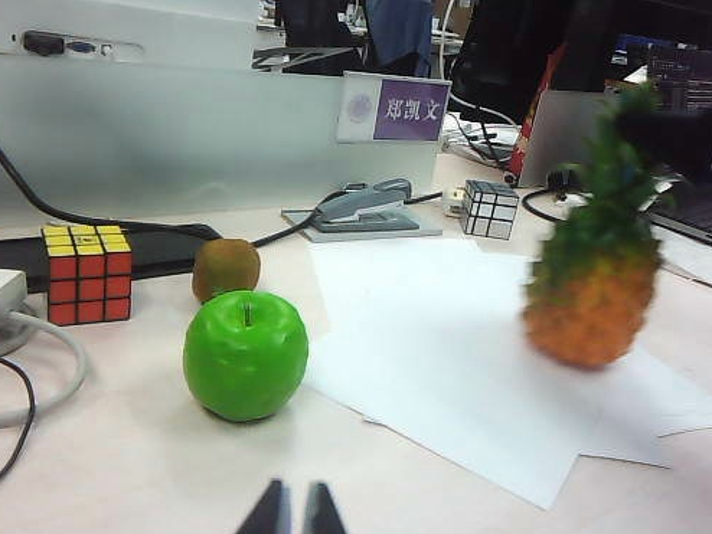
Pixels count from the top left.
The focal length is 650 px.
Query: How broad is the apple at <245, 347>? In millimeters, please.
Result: roughly 72 millimeters
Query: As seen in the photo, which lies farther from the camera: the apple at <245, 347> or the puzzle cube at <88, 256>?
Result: the puzzle cube
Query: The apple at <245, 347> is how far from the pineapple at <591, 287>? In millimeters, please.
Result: roughly 270 millimeters
